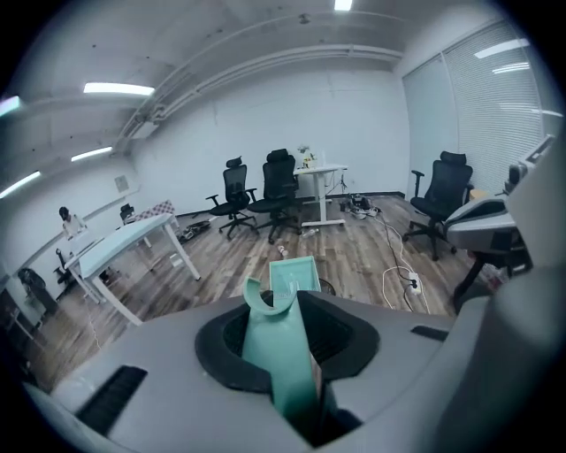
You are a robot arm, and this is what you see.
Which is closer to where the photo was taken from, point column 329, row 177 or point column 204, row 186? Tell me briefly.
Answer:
Point column 329, row 177 is nearer the lens.
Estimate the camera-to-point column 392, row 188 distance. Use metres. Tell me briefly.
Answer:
Its depth is about 2.43 m.
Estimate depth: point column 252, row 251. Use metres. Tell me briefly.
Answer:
1.57 m or so.
